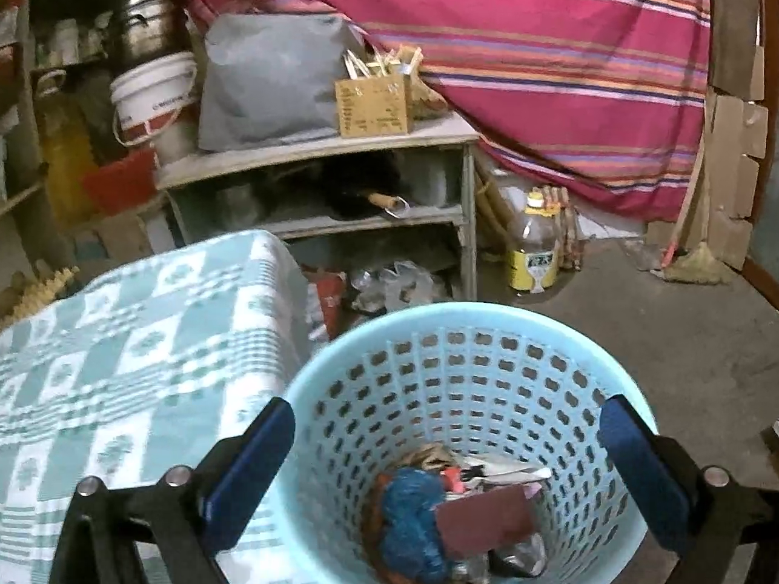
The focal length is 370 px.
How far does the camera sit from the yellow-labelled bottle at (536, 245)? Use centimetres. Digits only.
106.4
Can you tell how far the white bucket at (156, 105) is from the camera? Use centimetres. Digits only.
70.8
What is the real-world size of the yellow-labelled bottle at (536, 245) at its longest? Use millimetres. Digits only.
316
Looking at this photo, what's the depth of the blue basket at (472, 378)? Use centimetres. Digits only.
34.1
